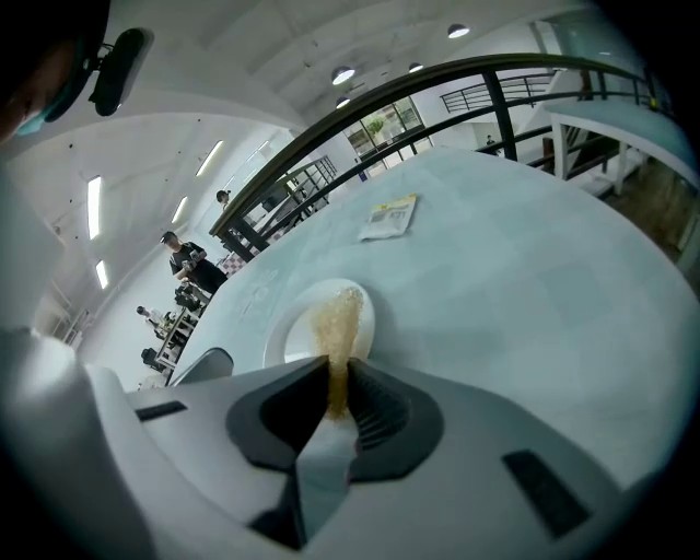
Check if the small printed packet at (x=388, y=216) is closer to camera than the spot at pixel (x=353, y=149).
yes
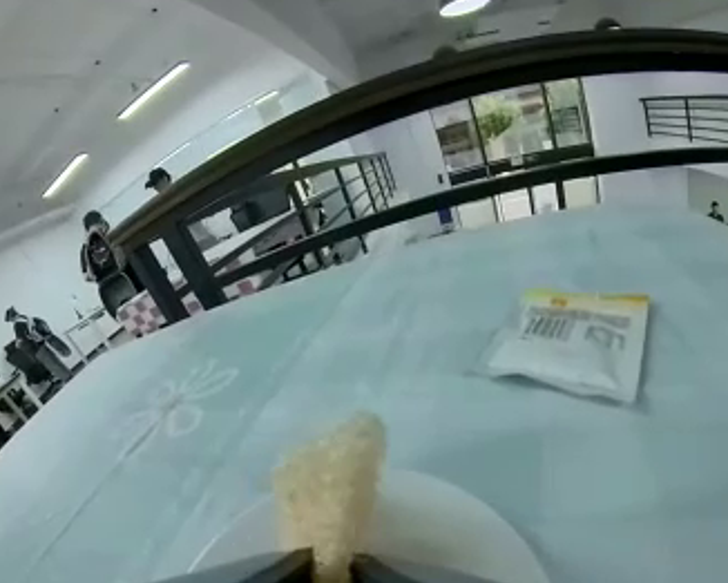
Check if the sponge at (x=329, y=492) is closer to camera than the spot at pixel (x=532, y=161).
yes
